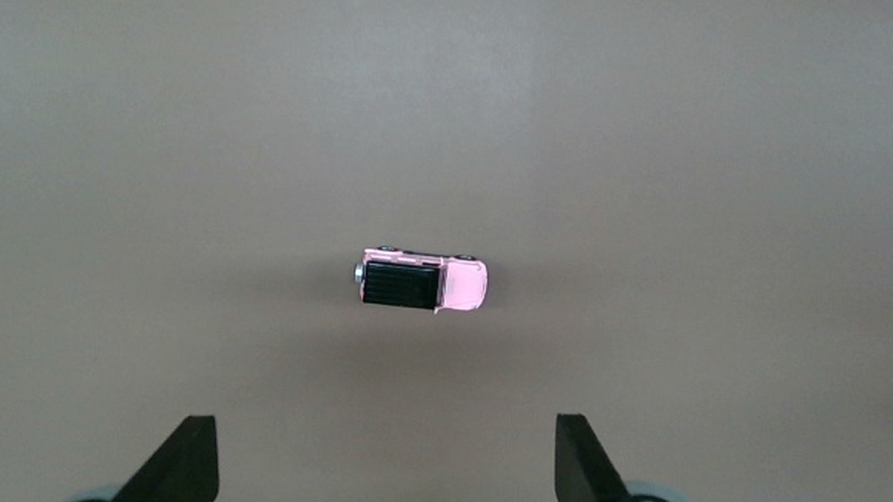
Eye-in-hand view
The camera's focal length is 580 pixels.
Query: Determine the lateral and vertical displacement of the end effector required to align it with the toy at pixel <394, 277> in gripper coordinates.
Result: 1.8 cm left, then 3.7 cm down.
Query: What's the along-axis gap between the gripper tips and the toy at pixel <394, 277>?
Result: 38.5 cm.
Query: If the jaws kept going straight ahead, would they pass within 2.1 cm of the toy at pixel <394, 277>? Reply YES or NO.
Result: NO.
